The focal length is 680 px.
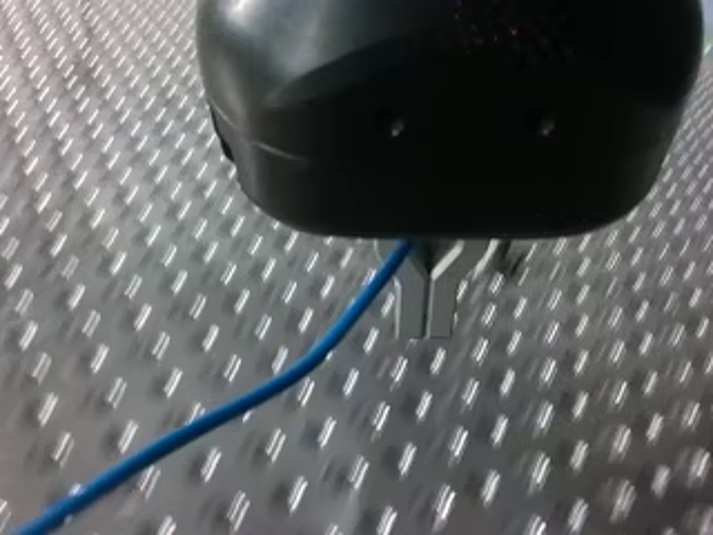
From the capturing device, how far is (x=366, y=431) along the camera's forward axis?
162 mm

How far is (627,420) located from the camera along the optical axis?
180 mm

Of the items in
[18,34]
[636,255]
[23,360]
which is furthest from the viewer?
[18,34]

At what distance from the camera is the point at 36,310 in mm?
182

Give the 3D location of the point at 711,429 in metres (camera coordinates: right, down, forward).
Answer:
(0.097, 0.044, 0.181)

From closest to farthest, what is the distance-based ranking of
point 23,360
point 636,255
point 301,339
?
point 23,360
point 301,339
point 636,255

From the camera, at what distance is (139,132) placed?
11.28 inches

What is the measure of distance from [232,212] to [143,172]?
0.04m

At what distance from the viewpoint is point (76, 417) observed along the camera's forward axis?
0.504 feet

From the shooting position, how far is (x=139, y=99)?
1.041 feet

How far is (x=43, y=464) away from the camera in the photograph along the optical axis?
14.2cm

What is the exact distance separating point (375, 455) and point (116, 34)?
0.33m

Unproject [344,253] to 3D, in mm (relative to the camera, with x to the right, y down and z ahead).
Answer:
(-4, -5, 230)

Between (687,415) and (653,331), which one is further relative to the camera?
(653,331)

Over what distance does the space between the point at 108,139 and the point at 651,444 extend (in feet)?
0.74

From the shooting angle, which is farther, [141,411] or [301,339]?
[301,339]

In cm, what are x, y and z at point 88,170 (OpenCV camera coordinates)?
(-9.8, -3.5, 25.2)

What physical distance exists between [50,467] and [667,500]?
0.454 feet

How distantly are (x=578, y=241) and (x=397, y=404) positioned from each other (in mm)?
127

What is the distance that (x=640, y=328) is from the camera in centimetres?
21.8

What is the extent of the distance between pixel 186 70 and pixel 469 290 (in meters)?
0.22

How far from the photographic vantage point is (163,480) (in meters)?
0.14

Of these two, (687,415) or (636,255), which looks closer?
(687,415)
